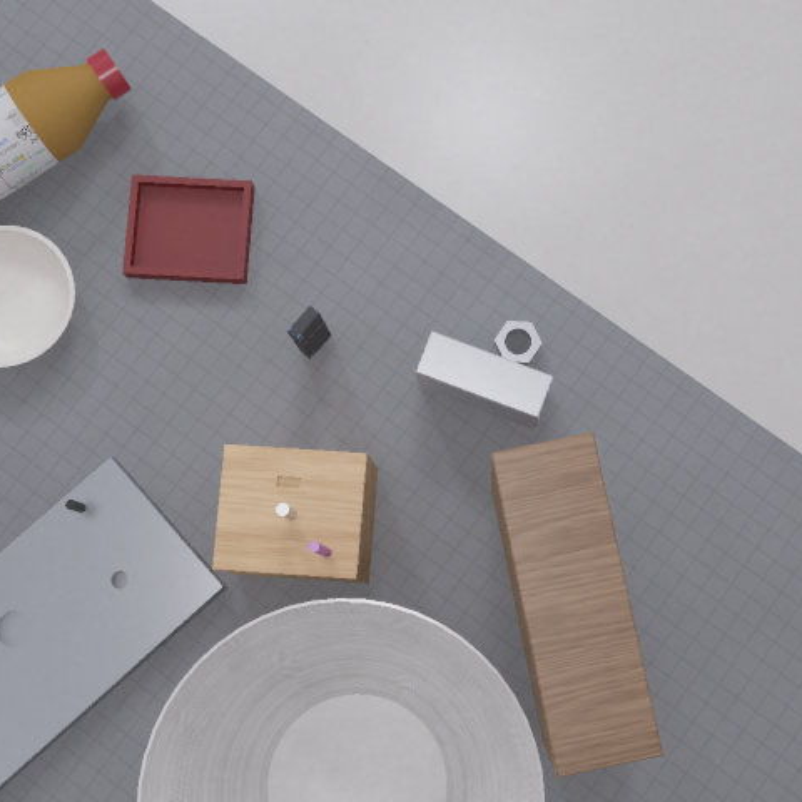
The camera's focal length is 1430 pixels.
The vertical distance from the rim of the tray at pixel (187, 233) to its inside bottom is 0.8 cm.
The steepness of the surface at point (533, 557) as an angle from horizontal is 0 degrees.
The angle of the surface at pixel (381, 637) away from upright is 30 degrees.
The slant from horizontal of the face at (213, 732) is 58 degrees.
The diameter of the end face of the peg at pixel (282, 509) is 0.7 cm.
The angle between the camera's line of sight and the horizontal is 80 degrees.
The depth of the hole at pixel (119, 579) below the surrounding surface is 1.1 cm.
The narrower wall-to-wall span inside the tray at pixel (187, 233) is 5.5 cm.
